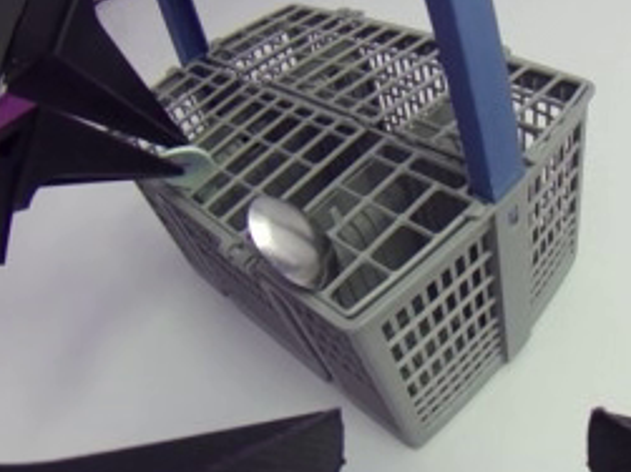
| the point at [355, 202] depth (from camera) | 219 millimetres |
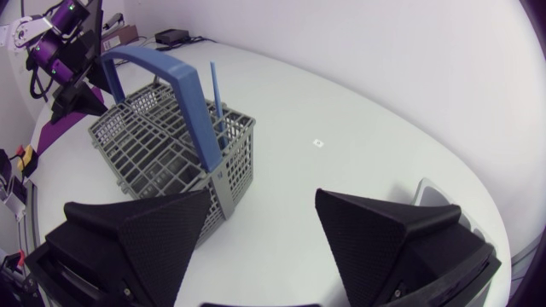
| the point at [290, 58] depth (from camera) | 618 millimetres |
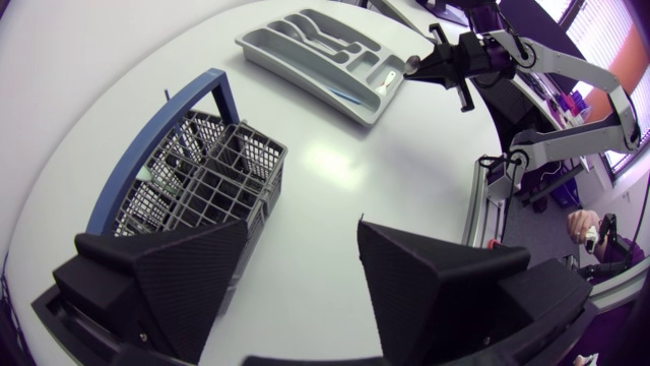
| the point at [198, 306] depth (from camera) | 62 millimetres |
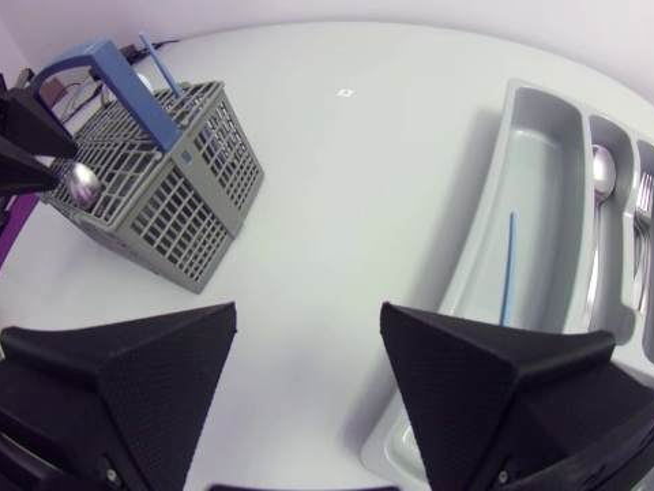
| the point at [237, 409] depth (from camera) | 206 millimetres |
